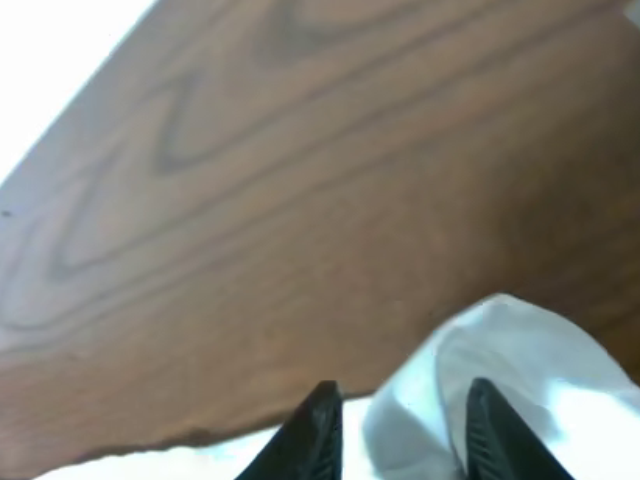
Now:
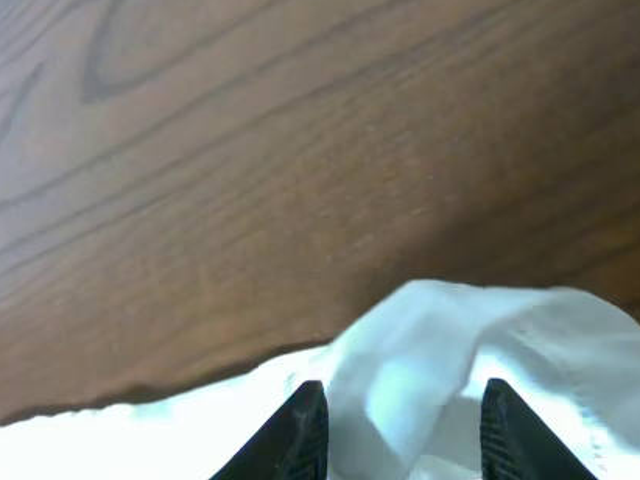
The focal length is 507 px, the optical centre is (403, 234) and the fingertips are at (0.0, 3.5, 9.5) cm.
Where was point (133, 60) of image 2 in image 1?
[198, 139]
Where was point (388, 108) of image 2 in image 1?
[413, 189]
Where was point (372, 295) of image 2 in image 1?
[404, 353]
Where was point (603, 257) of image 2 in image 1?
[603, 325]
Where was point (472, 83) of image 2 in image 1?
[485, 169]
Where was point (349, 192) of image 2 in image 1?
[381, 262]
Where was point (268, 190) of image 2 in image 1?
[311, 258]
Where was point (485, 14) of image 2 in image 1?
[496, 110]
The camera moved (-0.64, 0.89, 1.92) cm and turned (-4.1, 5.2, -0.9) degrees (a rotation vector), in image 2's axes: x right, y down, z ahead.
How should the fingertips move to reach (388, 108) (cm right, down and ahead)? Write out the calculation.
Match in image 1: (413, 189)
Lens distortion: small
Without the rotation = (413, 189) rotated by (4.1, -5.2, 0.9) degrees = (368, 152)
Disparity in y = 152 - 108 = 44 px
Pixels from centre = 152 - 234 = -82 px
Depth = (focal length × move down - pixels from centre × move ahead) / disparity = (507 × 0.89 - (-82) × 1.92) / 44 = (451.23 - (-157.44)) / 44 = 608.67 / 44 = 13.8 cm
Right of the camera = (x - centre x) × depth / focal length = (388 - 403) × 13.8 / 507 = -0.4 cm
Down from the camera = (y - centre y) × depth / focal length = (108 - 234) × 13.8 / 507 = -3.4 cm
Offset = (right, down, depth) - fingertips = (-0.4, -3.4, 13.8) - (0.0, 3.5, 9.5) = (-0.4, -6.9, 4.3) cm
Would closing now pinch that exact spot? no
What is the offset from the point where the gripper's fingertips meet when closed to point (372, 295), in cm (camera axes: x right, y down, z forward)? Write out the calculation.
Match in image 1: (404, 353)
Lens distortion: small
Without the rotation = (404, 353) rotated by (4.1, -5.2, 0.9) degrees = (357, 315)
Disparity in y = 315 - 295 = 20 px
Pixels from centre = 315 - 234 = 81 px
Depth = (focal length × move down - pixels from centre × move ahead) / disparity = (507 × 0.89 - 81 × 1.92) / 20 = (451.23 - 155.52) / 20 = 295.71 / 20 = 14.8 cm
Right of the camera = (x - centre x) × depth / focal length = (372 - 403) × 14.8 / 507 = -0.9 cm
Down from the camera = (y - centre y) × depth / focal length = (295 - 234) × 14.8 / 507 = 1.8 cm
Offset = (right, down, depth) - fingertips = (-0.9, 1.8, 14.8) - (0.0, 3.5, 9.5) = (-0.9, -1.7, 5.3) cm
Would closing now pinch that exact spot? no
